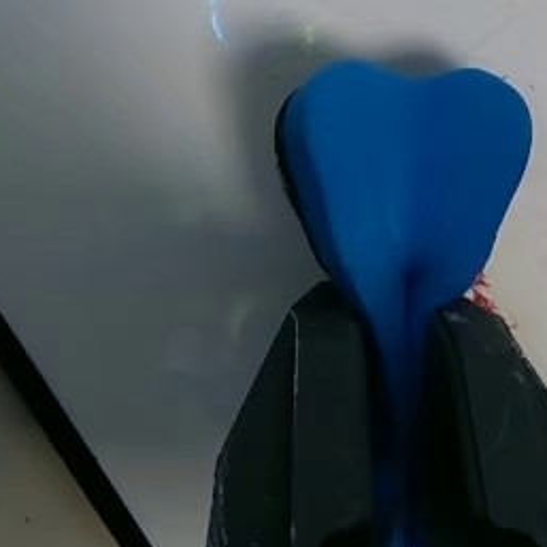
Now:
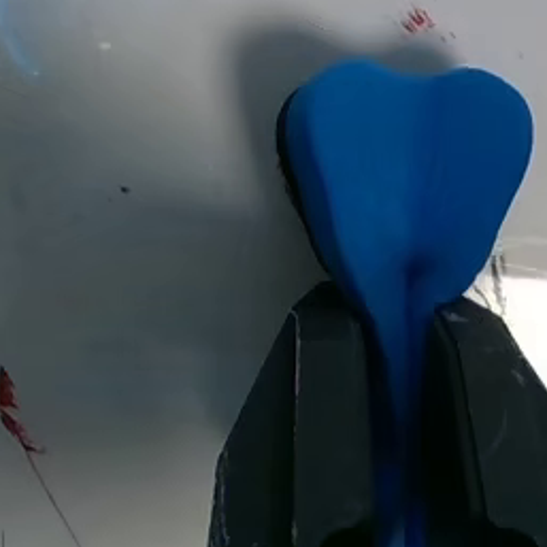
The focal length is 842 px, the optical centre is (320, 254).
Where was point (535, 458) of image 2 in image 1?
on the gripper
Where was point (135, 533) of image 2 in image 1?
out of view
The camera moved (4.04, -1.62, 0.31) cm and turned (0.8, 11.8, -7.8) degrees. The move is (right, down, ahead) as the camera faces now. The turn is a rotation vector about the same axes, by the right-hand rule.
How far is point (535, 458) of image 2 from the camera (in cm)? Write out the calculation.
Same point in image 1: it moves with the camera, so can't triangulate
Estimated depth: about 8.5 cm
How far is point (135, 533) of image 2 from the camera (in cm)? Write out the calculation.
Same point in image 1: out of view, so can't triangulate
Estimated depth: about 13.3 cm
